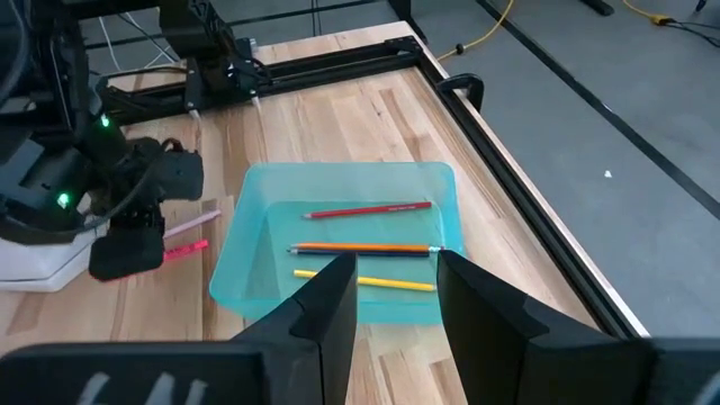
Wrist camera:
the depth at the spot at pixel (387, 352) (centimetres)? 37.8
the depth at the spot at pixel (438, 143) (centimetres)? 57.3
the depth at the spot at pixel (59, 111) (centimetres)? 26.5
the depth at the spot at pixel (575, 221) (centimetres)? 150.4
the depth at the spot at pixel (96, 299) (centimetres)? 42.6
the depth at the spot at pixel (623, 226) (centimetres)? 147.7
Find the distance between the spot at pixel (591, 198) and the camera. [centimetres] 157.2
